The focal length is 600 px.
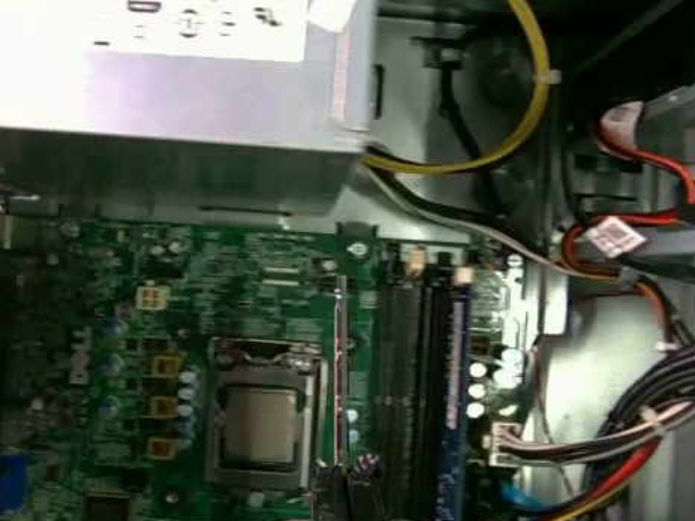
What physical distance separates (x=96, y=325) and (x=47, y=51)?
164mm

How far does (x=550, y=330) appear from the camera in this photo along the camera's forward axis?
28.6cm

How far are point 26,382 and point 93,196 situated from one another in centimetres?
9.0

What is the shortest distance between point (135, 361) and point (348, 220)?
4.65 inches

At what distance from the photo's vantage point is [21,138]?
13.6 centimetres

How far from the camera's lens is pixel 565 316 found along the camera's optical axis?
288 mm

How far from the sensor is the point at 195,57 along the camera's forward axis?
129 millimetres

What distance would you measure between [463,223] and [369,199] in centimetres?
4.5

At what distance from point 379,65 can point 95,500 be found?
0.243 m

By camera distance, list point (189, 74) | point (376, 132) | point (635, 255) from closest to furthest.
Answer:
point (189, 74) → point (635, 255) → point (376, 132)

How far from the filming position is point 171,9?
12.9cm

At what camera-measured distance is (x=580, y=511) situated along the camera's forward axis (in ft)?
0.750

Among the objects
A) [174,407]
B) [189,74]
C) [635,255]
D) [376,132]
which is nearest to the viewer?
[189,74]

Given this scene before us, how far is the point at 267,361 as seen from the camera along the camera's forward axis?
0.266 meters

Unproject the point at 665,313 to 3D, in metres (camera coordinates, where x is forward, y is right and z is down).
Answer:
(0.252, 0.131, 0.022)

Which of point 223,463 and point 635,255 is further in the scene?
point 223,463

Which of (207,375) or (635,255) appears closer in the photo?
(635,255)

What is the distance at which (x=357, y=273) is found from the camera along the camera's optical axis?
0.900 feet

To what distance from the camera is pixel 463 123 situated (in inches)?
11.31

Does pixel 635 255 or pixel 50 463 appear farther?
pixel 50 463

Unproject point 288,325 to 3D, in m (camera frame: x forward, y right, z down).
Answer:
(0.271, -0.027, 0.030)

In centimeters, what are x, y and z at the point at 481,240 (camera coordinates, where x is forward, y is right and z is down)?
(28.0, 6.2, -0.9)

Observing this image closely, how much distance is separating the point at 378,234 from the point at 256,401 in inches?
3.78
